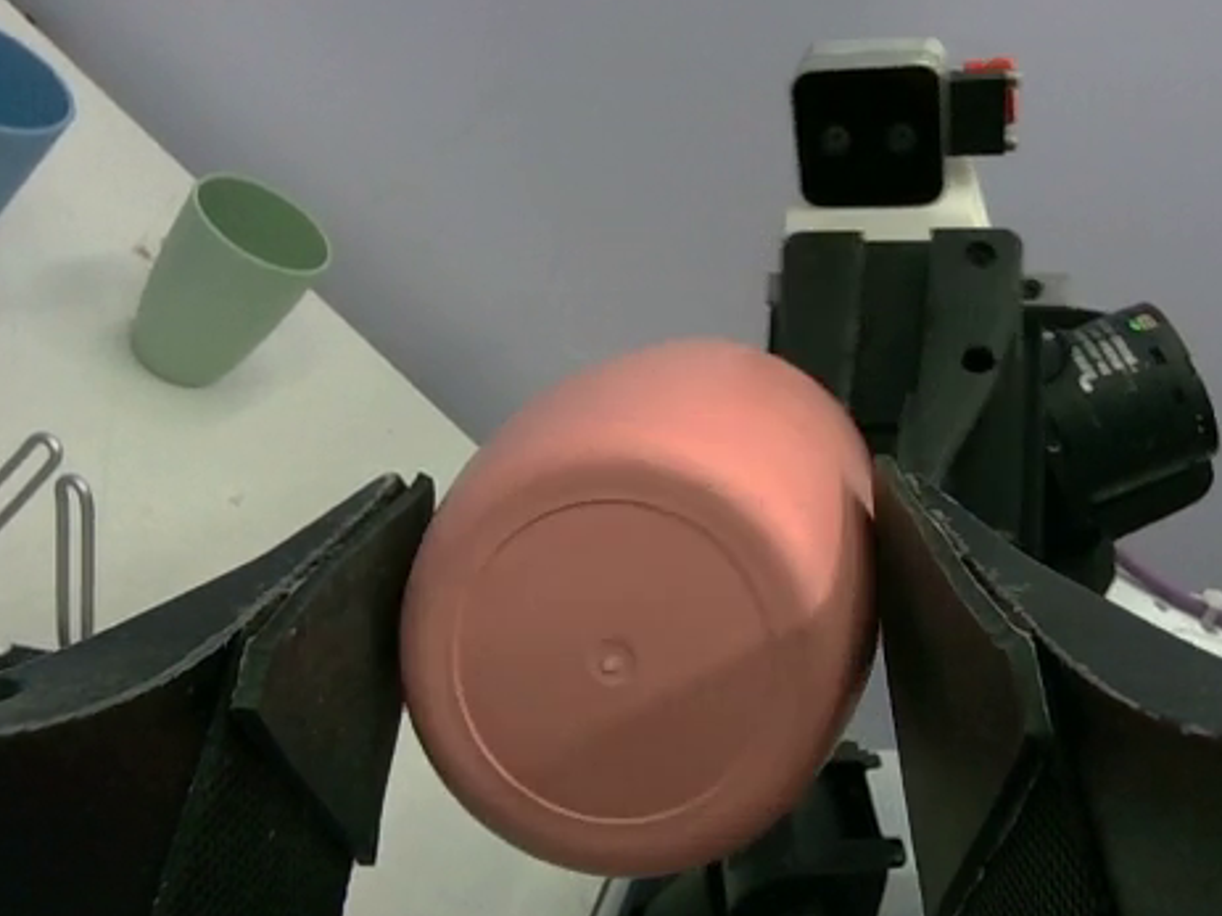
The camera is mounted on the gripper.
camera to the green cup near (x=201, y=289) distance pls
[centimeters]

About 53 cm from the camera.

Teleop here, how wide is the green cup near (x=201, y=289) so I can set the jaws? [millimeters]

70 mm wide.

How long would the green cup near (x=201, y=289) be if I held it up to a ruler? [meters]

0.12 m or so.

